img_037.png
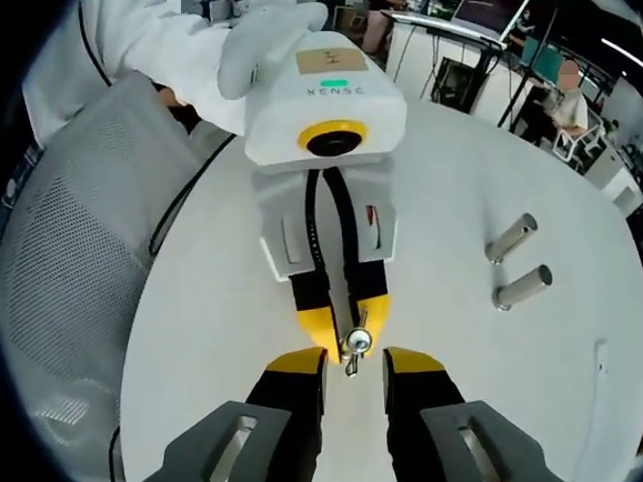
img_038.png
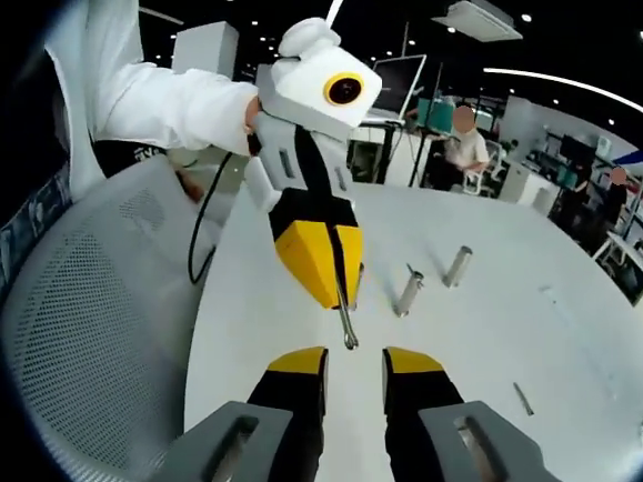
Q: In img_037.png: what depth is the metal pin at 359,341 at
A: 10.6 cm
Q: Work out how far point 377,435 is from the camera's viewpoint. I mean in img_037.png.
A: 12.5 cm
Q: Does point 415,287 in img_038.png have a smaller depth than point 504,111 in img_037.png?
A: yes
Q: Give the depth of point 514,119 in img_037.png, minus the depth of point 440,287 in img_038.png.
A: 96.6 cm
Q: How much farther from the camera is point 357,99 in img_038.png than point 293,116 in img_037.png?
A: 6.9 cm
